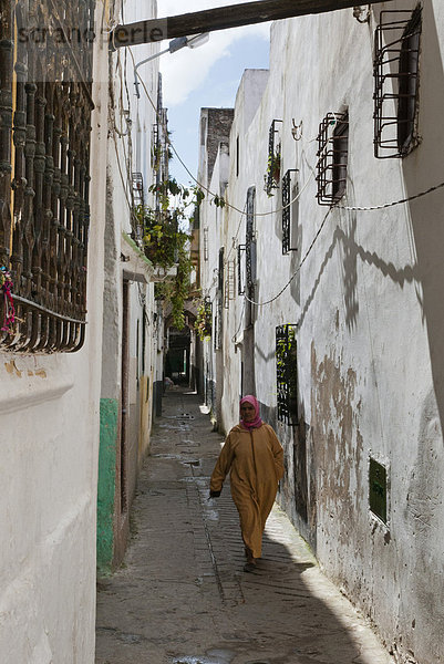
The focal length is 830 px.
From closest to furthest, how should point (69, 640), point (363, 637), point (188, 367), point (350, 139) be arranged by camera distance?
1. point (69, 640)
2. point (363, 637)
3. point (350, 139)
4. point (188, 367)

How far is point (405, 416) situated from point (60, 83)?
3051mm

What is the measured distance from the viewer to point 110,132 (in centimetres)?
625

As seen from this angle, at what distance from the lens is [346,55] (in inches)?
275

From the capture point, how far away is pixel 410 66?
5199 millimetres

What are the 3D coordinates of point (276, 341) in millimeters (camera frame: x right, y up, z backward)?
(744, -129, -11312)

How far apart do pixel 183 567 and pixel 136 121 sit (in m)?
5.98

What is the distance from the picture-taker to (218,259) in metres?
22.9

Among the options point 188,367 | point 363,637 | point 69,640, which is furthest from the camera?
point 188,367

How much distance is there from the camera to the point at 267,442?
8352 millimetres

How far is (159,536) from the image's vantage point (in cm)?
888

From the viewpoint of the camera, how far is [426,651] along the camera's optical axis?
457cm

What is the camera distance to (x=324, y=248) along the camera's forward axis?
7855 mm

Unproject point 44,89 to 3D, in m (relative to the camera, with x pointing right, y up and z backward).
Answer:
(-0.61, 0.83, -2.83)

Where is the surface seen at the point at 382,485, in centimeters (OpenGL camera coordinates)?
(110, -105, -567)

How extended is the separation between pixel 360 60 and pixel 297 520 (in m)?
5.18

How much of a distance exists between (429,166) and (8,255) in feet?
10.3

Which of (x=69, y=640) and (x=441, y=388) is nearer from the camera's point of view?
(x=69, y=640)

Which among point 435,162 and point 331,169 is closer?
point 435,162

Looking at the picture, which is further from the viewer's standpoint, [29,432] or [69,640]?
[69,640]

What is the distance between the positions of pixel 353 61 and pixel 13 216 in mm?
4925

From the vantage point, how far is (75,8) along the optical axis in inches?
138

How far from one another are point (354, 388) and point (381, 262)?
1.21m
